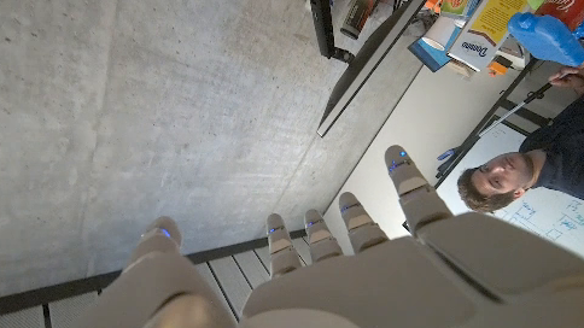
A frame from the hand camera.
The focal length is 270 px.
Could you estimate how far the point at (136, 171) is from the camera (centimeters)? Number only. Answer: 106.4
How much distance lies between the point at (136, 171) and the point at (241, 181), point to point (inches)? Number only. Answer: 23.4
